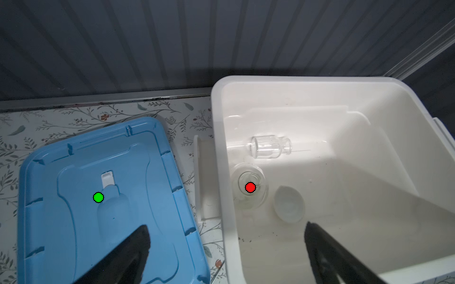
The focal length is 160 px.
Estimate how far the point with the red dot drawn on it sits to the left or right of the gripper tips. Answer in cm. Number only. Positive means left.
-5.1

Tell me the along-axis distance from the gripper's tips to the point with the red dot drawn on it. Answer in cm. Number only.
19.6

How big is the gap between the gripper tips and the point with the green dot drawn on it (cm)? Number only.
30.3

